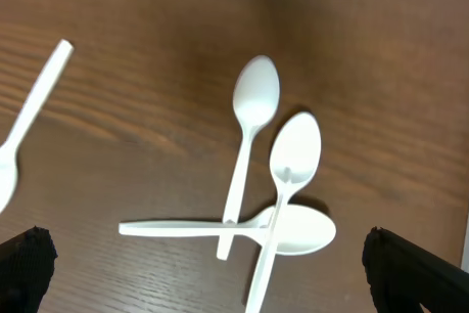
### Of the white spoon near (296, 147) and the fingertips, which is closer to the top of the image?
The white spoon near (296, 147) is closer to the top edge than the fingertips.

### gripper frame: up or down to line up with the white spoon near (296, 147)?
Shift down.

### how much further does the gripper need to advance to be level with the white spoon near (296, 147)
Roughly 16.5 cm ahead of the tips.

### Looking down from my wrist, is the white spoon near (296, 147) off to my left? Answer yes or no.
No

